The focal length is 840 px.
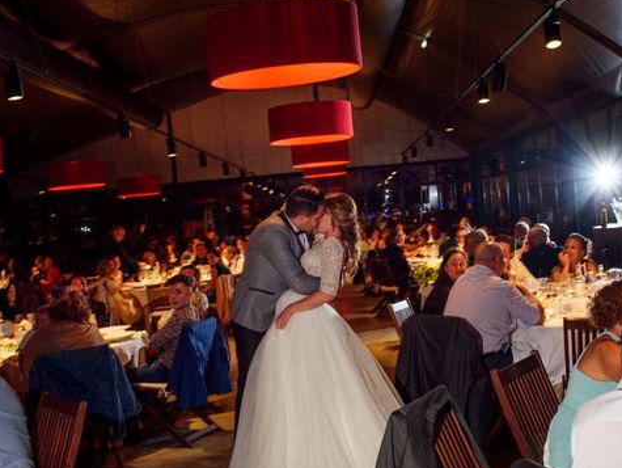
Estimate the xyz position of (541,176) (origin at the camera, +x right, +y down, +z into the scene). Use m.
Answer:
(4.84, -1.21, 17.62)

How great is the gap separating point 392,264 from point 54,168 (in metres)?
5.56

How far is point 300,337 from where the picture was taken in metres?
4.62

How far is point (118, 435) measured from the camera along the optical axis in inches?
217

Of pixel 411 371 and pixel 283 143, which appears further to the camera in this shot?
pixel 283 143

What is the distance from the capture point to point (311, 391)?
4.53m

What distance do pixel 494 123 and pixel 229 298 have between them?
9.10 metres

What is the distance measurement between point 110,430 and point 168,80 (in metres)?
14.2

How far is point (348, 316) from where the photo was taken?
12.4m

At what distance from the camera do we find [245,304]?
4.91 m

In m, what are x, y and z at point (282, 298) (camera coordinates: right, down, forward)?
(-0.17, 0.37, 4.79)

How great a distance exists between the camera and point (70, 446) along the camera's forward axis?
3.56 m

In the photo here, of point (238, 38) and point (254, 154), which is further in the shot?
point (254, 154)

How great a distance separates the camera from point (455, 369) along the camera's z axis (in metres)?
4.94

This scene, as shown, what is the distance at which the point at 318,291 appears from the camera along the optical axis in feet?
15.4

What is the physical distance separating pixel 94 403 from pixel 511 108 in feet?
40.4

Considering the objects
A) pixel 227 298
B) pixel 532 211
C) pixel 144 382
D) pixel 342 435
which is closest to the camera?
pixel 342 435

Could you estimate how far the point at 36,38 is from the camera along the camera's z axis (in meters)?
9.99

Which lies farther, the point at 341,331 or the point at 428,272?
the point at 428,272

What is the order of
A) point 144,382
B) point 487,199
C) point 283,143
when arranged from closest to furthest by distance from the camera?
point 144,382 < point 283,143 < point 487,199

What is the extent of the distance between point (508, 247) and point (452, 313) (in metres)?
2.68

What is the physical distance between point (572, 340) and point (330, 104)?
4808 mm

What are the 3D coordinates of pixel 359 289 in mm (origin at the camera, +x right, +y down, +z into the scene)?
(948, 1078, 16345)
